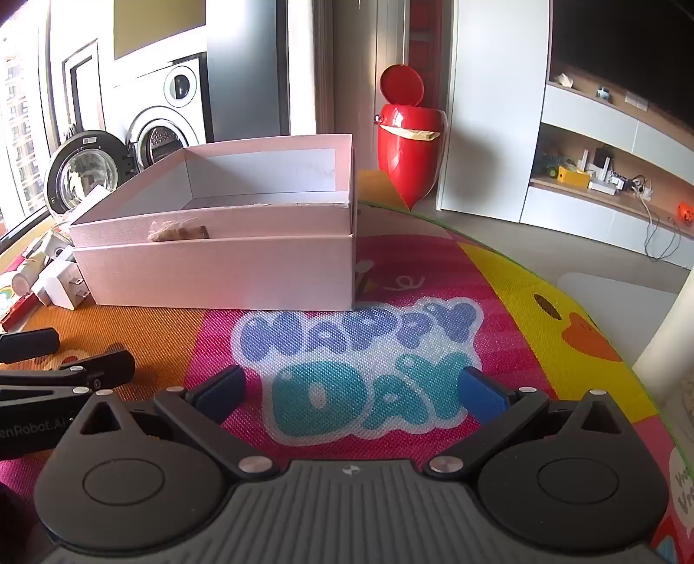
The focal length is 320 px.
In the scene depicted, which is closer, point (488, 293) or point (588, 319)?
point (488, 293)

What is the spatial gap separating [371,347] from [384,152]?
1.083 meters

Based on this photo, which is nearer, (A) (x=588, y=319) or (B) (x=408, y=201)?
(A) (x=588, y=319)

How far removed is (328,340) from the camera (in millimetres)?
177

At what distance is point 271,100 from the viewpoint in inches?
39.70

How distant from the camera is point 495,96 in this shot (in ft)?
3.831

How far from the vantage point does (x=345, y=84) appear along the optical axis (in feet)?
3.714

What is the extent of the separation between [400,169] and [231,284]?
41.36 inches

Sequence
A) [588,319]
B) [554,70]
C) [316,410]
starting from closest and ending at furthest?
[316,410] < [588,319] < [554,70]

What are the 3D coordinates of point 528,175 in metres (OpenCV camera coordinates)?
(0.871, -0.580, 1.345)

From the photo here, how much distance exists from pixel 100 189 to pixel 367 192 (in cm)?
31.7

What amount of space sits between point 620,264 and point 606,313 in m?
1.422

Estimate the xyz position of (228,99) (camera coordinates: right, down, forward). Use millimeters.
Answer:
(-476, -748, 1024)

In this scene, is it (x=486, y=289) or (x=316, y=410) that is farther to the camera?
(x=486, y=289)

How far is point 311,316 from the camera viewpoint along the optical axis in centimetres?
19.2

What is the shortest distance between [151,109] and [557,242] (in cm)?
205.4

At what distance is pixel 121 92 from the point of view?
3.360 feet

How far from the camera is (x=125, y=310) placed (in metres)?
0.192

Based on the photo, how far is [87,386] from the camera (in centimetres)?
10.6

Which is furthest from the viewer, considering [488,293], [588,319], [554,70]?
[554,70]

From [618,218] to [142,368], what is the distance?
201.1cm

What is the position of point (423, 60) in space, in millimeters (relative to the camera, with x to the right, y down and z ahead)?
(362, -1177, 1301)

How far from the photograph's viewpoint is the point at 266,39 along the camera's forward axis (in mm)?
860
